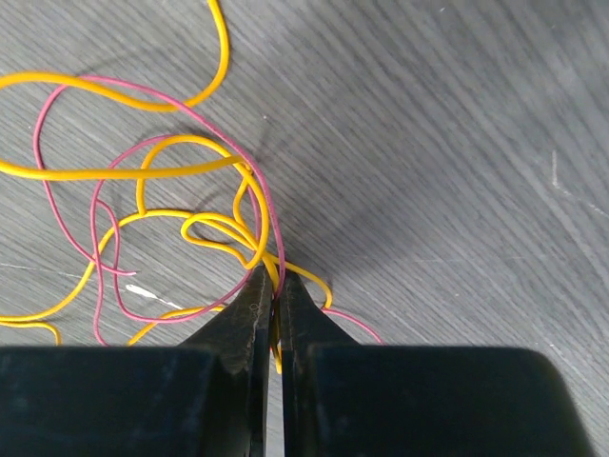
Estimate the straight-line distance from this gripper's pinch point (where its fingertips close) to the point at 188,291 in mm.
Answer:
39

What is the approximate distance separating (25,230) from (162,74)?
8.9 cm

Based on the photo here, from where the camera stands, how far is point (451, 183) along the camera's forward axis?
4.77 inches

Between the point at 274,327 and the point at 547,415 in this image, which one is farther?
the point at 274,327

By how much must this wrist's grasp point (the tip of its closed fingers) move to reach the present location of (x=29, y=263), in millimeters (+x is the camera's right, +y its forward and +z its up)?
(-101, 10, 3)

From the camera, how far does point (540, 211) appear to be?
0.411 feet

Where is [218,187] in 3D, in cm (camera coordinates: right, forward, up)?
(-2.7, 12.8, 1.3)

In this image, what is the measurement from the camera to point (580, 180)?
11.7cm

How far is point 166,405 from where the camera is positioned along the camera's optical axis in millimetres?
31

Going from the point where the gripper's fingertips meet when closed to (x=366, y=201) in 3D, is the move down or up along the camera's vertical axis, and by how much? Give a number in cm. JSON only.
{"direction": "up", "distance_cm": 2.6}

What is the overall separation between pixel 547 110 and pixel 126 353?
0.112 meters

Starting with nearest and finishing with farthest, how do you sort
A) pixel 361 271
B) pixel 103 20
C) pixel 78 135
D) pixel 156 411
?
pixel 156 411 < pixel 103 20 < pixel 78 135 < pixel 361 271

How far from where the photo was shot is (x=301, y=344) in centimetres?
7.9

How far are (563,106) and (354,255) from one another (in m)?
0.073

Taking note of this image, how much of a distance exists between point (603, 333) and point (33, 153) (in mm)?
211

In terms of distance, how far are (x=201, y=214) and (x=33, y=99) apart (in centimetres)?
5.8

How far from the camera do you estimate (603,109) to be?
0.104m

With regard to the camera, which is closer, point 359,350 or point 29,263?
point 359,350

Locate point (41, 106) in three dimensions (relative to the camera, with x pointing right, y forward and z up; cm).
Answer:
(-7.6, 11.4, 3.5)

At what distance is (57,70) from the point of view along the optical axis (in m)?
0.107

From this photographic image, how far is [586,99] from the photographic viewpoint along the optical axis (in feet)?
0.338

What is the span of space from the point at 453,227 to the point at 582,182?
0.118ft

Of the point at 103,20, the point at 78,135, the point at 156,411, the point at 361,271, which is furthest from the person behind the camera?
the point at 361,271

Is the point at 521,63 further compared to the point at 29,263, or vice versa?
the point at 29,263

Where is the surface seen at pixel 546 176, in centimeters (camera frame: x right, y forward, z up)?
(6.7, 11.8, 1.4)

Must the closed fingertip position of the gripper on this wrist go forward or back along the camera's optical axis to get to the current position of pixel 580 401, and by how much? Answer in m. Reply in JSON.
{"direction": "forward", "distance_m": 0.042}

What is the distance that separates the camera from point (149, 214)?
135 mm
